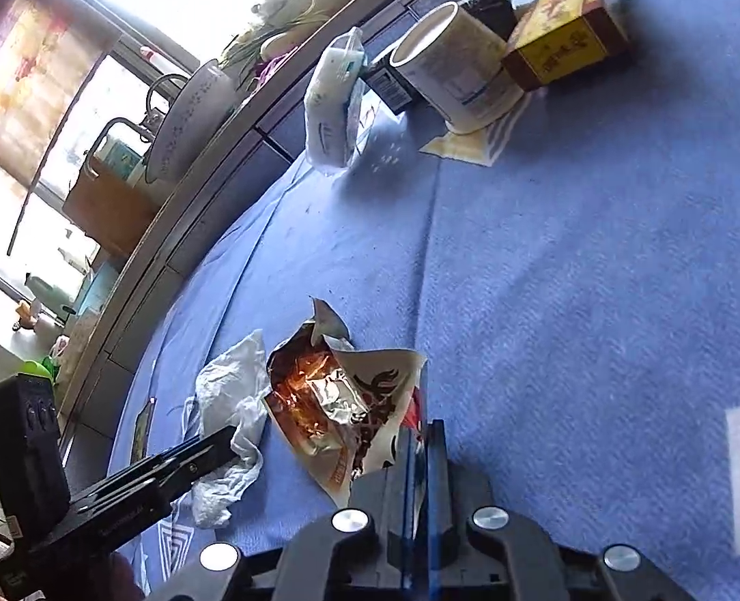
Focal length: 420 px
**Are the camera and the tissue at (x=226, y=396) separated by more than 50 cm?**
No

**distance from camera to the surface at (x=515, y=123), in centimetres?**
About 19.3 cm

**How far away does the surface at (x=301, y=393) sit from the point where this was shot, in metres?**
About 0.171 m

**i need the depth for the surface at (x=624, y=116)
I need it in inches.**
About 5.4 in

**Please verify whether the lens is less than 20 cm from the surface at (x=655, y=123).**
Yes

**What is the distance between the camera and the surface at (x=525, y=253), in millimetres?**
About 148 mm

